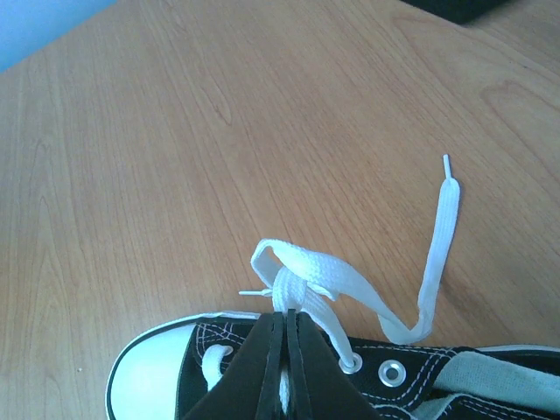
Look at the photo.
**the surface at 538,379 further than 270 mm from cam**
no

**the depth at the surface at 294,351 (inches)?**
2.8 in

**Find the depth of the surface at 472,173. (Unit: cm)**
21.0 cm

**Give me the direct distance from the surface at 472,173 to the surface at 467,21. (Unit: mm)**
134 mm

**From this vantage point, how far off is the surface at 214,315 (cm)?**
19.4 cm

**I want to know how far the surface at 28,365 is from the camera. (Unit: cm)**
25.7 cm

